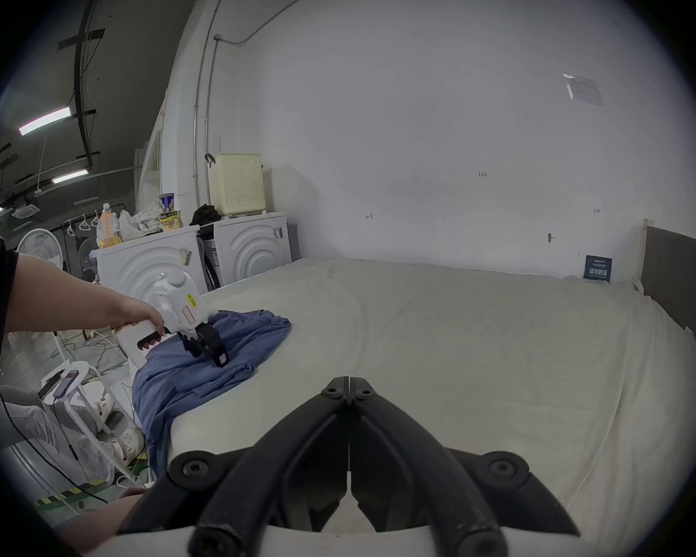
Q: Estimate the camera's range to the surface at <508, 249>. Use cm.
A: 87.3cm
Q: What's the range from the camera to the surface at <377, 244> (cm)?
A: 128.9cm
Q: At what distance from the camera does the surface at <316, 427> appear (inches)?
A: 2.6in
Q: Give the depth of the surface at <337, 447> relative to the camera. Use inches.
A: 3.0in
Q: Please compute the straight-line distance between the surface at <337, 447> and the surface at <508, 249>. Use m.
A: 1.128m
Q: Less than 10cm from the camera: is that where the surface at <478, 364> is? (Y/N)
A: N
